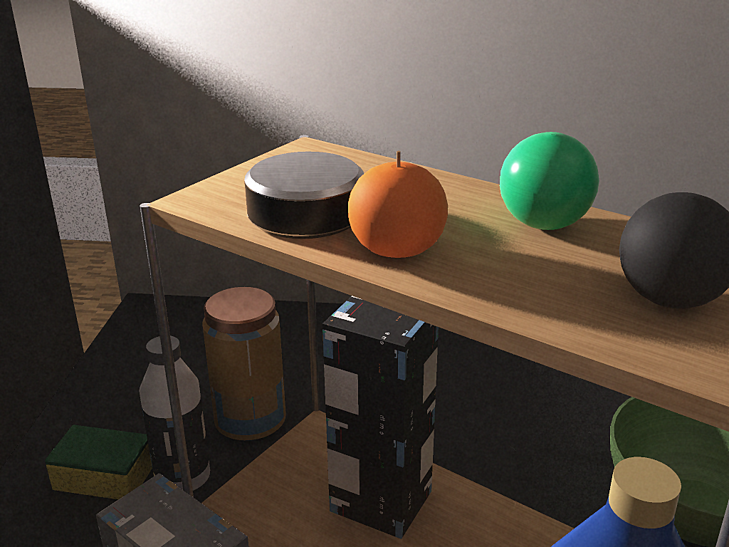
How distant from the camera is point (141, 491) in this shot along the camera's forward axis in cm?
70.9

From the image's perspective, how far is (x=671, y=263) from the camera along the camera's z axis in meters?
0.44

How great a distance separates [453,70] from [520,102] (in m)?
0.09

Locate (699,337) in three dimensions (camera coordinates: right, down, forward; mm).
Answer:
(185, 36, 450)

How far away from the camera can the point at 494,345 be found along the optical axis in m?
0.47

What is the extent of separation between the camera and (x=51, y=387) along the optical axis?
3.739 feet

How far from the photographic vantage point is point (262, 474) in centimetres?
80.7

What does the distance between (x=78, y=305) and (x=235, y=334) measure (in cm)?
220.1

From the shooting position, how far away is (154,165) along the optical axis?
1.05 meters

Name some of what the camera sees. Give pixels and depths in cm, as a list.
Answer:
- sponge (99, 462): 78.6 cm
- jar (244, 362): 81.7 cm

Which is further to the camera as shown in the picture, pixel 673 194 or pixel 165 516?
pixel 165 516

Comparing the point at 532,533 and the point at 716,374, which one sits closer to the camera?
the point at 716,374

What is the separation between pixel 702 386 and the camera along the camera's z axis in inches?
16.18

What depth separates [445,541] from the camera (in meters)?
0.73

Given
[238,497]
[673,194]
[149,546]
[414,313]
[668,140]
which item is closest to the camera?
[673,194]

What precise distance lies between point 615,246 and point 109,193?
740mm

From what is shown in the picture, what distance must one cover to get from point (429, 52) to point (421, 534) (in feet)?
1.75

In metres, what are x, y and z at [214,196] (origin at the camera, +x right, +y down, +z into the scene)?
(-0.115, -0.059, 0.626)
